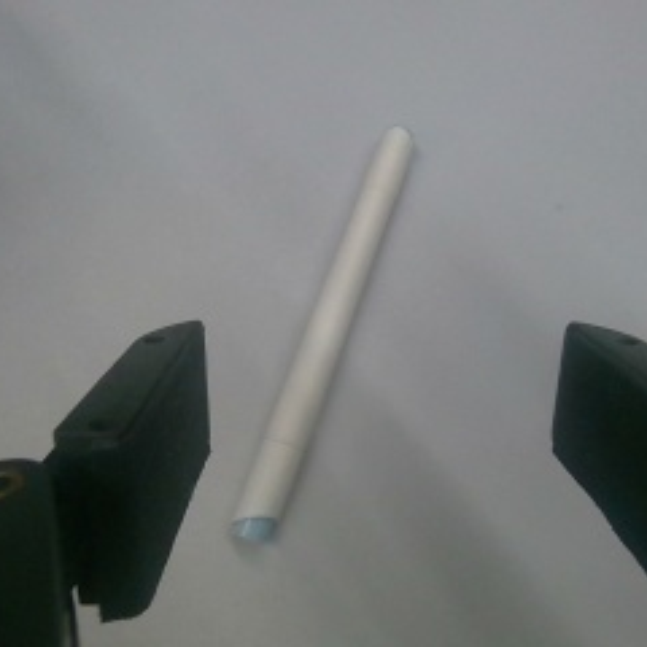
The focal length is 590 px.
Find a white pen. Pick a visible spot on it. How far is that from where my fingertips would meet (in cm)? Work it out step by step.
Where the fingertips would meet: at (364, 357), depth ≈ 11.2 cm
White pen: at (327, 335), depth ≈ 18.4 cm
Ahead = object depth - fingertip depth = 18.4 - 11.2 = 7.2 cm
Right of the fingertips ≈ -0.6 cm
Down from the fingertips ≈ -0.3 cm
Distance = √(ahead² + right² + down²) = √(7.2² + (-0.6)² + (-0.3)²) = 7.2 cm
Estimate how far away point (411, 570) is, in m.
0.17
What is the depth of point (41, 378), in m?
0.19
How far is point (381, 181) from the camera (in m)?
0.21
